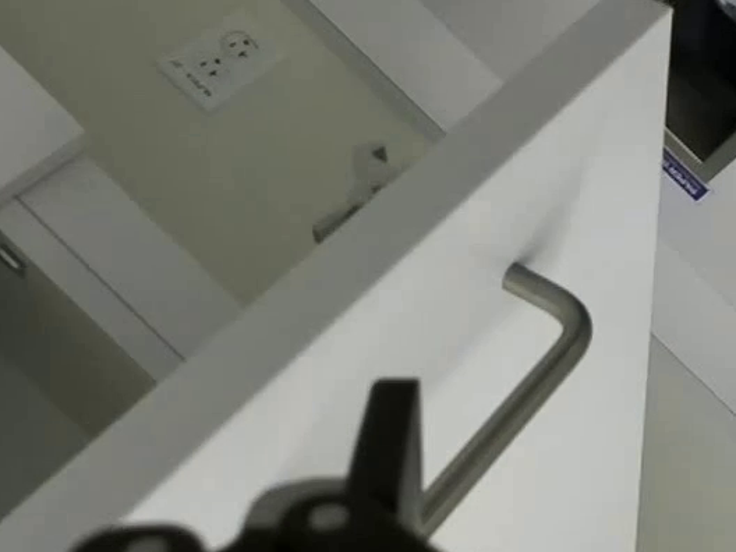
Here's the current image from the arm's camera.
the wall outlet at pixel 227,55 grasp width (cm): 7
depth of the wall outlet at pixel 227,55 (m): 1.05
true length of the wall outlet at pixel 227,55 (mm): 107
